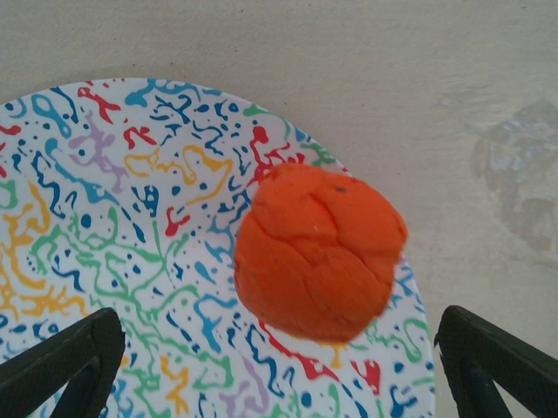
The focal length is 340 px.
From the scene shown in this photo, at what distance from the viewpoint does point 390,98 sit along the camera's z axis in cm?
16.6

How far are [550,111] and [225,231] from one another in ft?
0.560

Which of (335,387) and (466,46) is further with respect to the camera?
(466,46)

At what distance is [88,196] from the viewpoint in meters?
0.150

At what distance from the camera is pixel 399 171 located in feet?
0.529

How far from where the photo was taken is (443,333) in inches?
3.54

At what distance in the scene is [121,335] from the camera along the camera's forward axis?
9.5 centimetres

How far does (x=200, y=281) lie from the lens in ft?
0.480

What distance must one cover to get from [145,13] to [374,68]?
117 millimetres

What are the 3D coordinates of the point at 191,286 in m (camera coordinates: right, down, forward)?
(-0.036, 0.034, 0.146)

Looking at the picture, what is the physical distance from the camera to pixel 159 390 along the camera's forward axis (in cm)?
14.0

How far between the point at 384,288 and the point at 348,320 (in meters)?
0.014

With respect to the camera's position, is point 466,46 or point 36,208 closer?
point 36,208

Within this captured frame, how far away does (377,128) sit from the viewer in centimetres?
16.4

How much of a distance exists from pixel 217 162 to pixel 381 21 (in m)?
0.110

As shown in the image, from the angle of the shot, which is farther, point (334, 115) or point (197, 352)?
point (334, 115)

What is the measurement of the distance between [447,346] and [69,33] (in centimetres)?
20.5

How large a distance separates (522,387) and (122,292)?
139 mm

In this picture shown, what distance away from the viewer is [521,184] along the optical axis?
163mm

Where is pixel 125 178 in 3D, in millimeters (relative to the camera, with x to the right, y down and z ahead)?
(-67, -12, 151)

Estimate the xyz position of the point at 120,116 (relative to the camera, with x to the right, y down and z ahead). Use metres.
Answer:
(-0.069, -0.041, 0.151)
